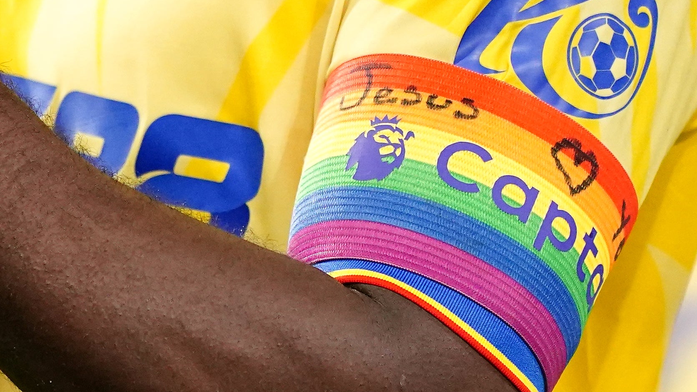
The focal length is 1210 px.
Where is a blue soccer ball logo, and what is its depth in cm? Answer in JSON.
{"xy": [604, 56], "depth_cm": 48.3}
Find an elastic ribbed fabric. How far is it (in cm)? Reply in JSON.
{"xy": [463, 208], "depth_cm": 45.1}
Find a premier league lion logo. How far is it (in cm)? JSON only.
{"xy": [378, 150], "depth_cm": 46.2}
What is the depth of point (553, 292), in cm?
46.5
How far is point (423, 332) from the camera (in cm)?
44.3
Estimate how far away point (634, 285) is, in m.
0.628
